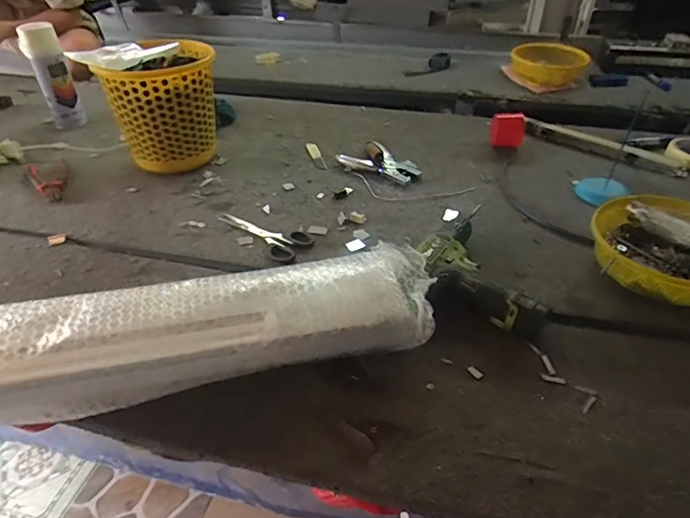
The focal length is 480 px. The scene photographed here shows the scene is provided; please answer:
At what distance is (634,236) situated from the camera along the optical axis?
2.216ft

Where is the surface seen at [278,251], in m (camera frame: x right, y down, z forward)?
(-0.096, -0.010, 0.693)

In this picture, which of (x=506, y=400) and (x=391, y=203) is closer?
(x=506, y=400)

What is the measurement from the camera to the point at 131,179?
33.68 inches

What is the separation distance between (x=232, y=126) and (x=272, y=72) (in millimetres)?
673

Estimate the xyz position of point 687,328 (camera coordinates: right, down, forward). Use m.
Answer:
(0.405, 0.082, 0.566)

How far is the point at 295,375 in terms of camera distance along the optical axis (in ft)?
1.778

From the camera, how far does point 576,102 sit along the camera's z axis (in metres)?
1.450

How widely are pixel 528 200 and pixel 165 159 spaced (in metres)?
0.622

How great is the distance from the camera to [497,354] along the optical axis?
0.550 m

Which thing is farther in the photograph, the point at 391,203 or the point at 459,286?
the point at 391,203

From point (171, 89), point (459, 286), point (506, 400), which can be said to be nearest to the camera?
point (506, 400)

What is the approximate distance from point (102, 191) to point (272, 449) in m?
0.604

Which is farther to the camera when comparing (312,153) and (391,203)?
(312,153)

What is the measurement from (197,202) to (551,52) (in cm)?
123.2

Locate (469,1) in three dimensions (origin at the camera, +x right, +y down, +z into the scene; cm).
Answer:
(40.0, -82.5, 153.4)

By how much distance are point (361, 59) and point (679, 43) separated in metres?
0.945

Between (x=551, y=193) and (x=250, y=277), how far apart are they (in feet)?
1.804

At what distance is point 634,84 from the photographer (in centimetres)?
145.1

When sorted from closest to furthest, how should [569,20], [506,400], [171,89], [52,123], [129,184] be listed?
1. [506,400]
2. [171,89]
3. [129,184]
4. [52,123]
5. [569,20]

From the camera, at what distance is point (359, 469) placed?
45.1 cm

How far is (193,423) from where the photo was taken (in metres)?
0.491

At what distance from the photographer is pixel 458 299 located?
0.592 m
